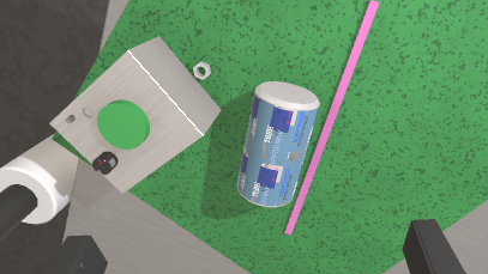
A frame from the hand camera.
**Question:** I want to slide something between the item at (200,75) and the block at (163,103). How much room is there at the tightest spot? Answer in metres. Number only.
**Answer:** 0.005

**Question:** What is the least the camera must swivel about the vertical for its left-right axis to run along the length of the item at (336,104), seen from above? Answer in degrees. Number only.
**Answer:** 77

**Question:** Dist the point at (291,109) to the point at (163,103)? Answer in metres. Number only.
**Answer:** 0.120

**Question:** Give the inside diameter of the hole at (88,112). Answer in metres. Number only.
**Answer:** 0.011

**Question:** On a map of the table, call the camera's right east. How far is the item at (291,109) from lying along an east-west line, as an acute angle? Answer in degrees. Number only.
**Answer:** 80

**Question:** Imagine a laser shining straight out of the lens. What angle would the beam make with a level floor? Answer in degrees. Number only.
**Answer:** 63

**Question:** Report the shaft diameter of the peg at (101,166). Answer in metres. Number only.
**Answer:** 0.019

